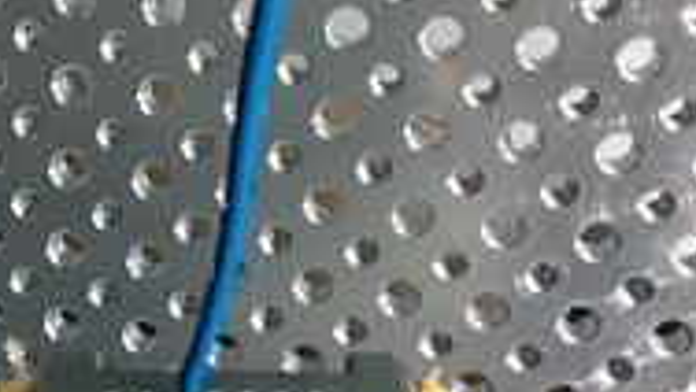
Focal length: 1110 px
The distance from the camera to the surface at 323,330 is 264 millimeters.
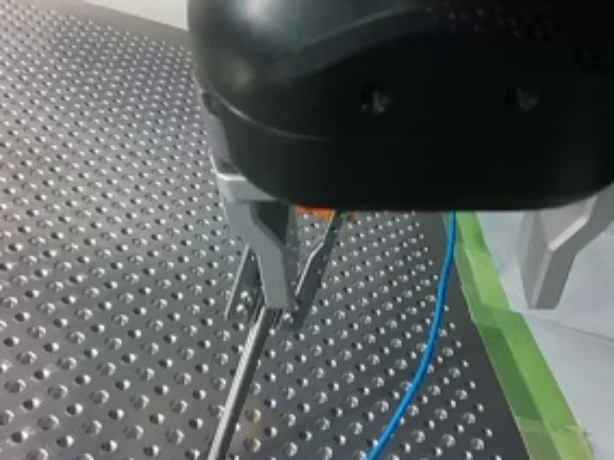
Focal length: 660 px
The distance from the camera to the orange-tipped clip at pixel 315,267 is 255 millimeters.
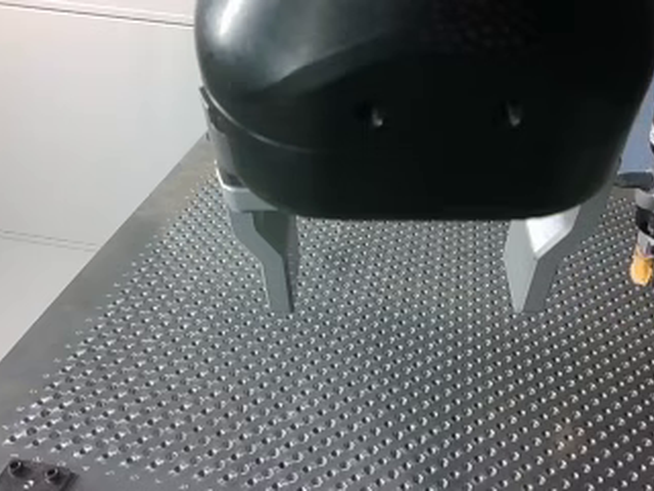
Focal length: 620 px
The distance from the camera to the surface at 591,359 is 626 millimeters.
